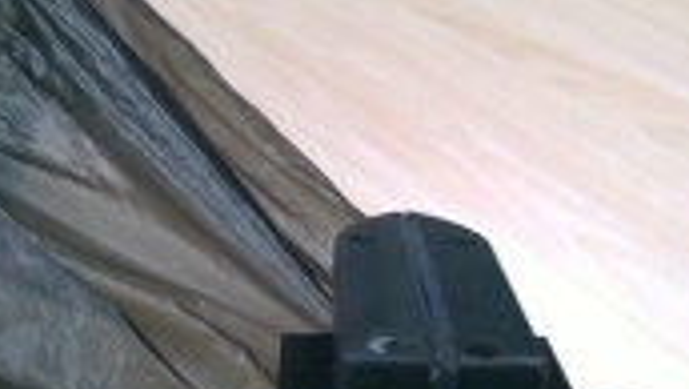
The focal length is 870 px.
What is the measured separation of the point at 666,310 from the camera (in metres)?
0.312

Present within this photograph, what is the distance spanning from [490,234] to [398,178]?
50 mm

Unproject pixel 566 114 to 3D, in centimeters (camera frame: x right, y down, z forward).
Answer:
(9.8, -3.5, 39.1)

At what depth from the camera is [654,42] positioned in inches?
16.52

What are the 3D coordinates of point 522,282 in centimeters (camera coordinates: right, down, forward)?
(6.7, 3.3, 32.9)

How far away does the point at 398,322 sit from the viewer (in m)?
0.086

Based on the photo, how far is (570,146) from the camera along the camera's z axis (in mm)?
377

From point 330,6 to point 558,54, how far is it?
0.423 ft

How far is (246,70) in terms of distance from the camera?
1.471 feet

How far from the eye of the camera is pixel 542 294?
0.324 meters

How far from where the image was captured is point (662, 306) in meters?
0.313

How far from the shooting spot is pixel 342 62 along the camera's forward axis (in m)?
0.441

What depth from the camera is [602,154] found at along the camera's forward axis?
1.217 feet

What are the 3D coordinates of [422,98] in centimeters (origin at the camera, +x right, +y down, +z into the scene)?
(3.6, -4.5, 41.2)
